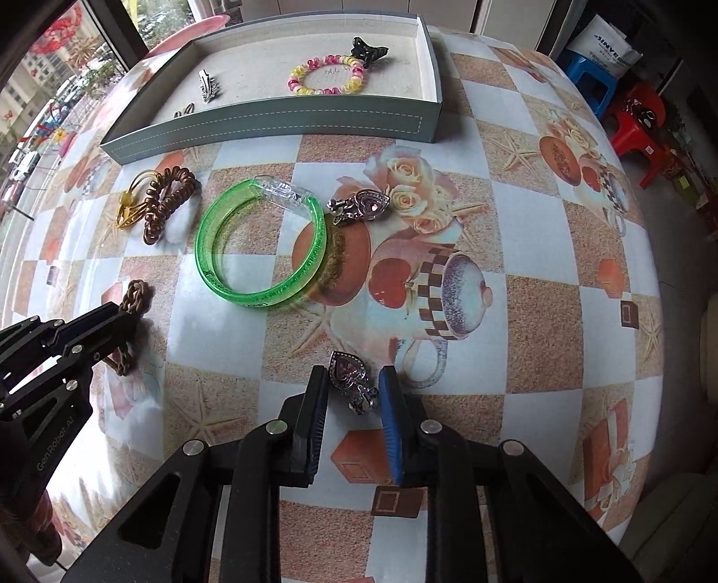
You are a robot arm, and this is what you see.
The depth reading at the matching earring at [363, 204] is 6 inches.
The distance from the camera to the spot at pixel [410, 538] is 4 inches.
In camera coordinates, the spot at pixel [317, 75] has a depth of 7 inches.
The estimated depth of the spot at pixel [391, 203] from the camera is 6 inches.
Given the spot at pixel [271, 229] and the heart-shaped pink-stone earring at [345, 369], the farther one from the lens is the spot at pixel [271, 229].
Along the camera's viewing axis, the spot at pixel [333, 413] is 5 inches out.
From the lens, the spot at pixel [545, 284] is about 5 inches away.
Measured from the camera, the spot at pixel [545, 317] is 5 inches away.
